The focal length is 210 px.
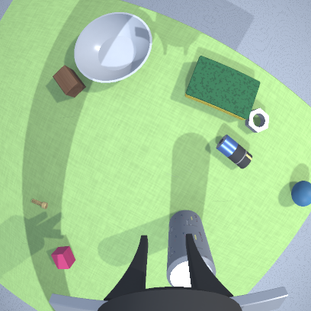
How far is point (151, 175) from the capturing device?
312 millimetres

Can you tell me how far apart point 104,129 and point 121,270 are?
254 millimetres

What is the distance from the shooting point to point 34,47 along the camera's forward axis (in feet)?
1.00

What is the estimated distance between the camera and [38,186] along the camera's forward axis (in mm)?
332

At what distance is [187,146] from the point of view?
0.30 meters

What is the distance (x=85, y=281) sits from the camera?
34.9cm

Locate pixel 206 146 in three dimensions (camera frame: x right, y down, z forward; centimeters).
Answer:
(7.6, -1.4, 30.0)

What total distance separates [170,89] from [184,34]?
9.5cm

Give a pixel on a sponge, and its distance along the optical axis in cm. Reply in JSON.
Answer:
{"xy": [222, 89], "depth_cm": 26.3}

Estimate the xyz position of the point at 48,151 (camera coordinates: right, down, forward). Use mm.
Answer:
(-184, -11, 322)

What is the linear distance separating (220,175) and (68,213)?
0.27 metres

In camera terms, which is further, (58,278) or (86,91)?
(58,278)

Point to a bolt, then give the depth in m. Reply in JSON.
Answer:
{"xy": [40, 203], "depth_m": 0.325}

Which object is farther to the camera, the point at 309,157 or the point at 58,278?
the point at 58,278

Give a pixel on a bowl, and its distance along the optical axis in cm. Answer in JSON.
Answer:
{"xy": [113, 47], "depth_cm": 29.1}

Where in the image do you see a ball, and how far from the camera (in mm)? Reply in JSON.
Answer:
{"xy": [303, 193], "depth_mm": 257}

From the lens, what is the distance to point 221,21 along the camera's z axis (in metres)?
1.11

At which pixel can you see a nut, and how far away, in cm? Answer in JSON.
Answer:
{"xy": [262, 118], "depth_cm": 27.9}

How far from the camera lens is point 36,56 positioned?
12.03 inches

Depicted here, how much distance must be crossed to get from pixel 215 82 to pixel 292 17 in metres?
1.52

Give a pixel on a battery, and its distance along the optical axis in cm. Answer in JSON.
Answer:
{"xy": [234, 151], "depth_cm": 27.2}

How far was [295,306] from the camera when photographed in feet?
4.22
